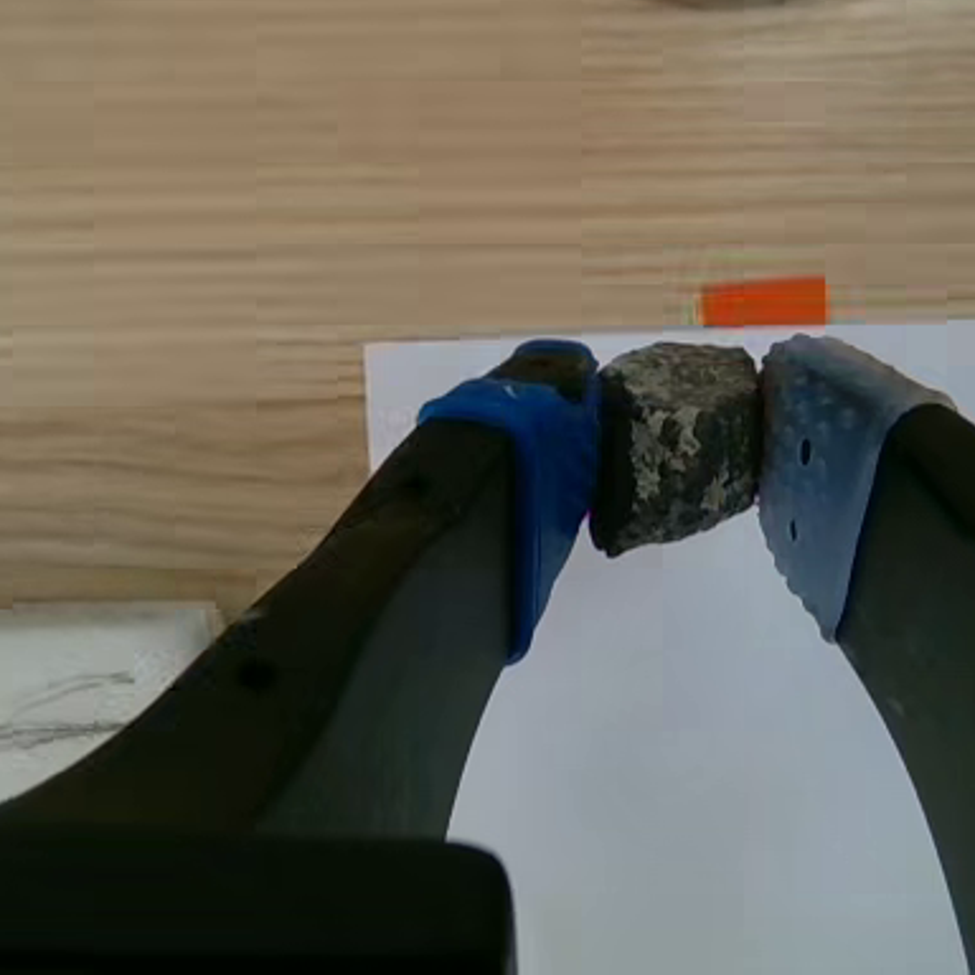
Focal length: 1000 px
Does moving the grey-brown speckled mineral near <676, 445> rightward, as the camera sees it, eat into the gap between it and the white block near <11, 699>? no
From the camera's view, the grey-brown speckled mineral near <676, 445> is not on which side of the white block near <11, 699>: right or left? left
